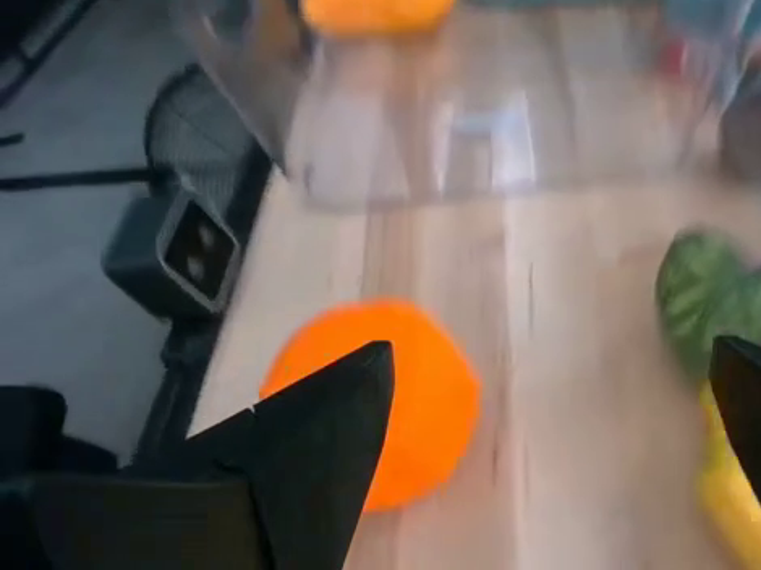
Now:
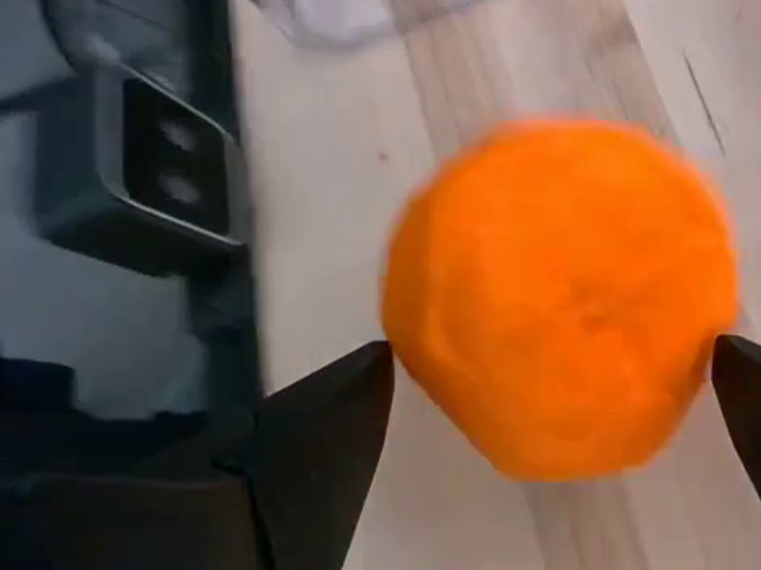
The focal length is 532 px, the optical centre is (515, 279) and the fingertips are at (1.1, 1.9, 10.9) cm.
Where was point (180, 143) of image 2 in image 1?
[206, 243]
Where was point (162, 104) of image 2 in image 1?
[205, 219]
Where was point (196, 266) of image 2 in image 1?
[182, 317]
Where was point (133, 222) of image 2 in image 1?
[162, 280]
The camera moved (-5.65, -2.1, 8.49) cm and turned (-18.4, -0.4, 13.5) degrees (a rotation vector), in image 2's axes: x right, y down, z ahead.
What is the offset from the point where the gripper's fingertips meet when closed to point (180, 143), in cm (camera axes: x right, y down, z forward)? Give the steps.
In image 1: (206, 243)
Lens distortion: small
With the camera's turn undone = (206, 243) rotated by (18.4, 0.4, -13.5) degrees = (174, 143)
Disparity in x = 174 - 180 = -6 px, too small to triangulate
Estimated depth ≈ 15.2 cm
Right of the camera = (x - centre x) * depth / focal length = (180 - 515) * 15.2 / 532 = -9.6 cm
Down from the camera = (y - centre y) * depth / focal length = (143 - 279) * 15.2 / 532 = -3.9 cm
From the fingertips = (right, down, depth) - fingertips = (-9.6, -3.9, 15.2) - (1.1, 1.9, 10.9) = (-10.7, -5.8, 4.3) cm
Between the fingers? no
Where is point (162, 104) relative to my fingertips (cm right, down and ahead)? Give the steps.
In image 1: (205, 219)
Lens distortion: small, but the parallax is too slight for a reliable depth
Estimated depth ≈ 15.0 cm
Right of the camera ≈ -10.1 cm
Down from the camera ≈ -5.0 cm
From the fingertips = (right, down, depth) - fingertips = (-10.1, -5.0, 15.0) - (1.1, 1.9, 10.9) = (-11.2, -6.9, 4.1) cm
Between the fingers? no
